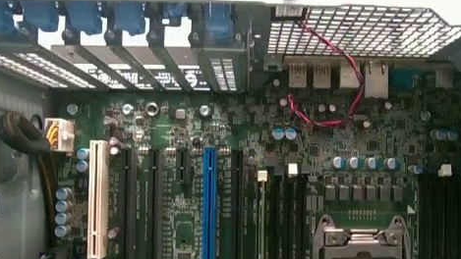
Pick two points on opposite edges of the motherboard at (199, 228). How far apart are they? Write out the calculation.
True span ≈ 27.4 cm
Endpoints: (60, 239), (419, 211)
Span in pixels = √((419 − 60)² + (239 − 211)²) = 360 px
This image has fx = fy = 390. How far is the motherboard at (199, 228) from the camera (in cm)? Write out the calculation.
Distance from the camera = focal length × true span ÷ span in pixels = 390 × 27.4 ÷ 360 = 29.7 cm
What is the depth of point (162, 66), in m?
0.225
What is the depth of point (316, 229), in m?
0.296
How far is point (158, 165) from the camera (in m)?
0.283
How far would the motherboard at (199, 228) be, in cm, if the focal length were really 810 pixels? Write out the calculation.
Distance from the camera = focal length × true span ÷ span in pixels = 810 × 27.4 ÷ 360 = 61.6 cm
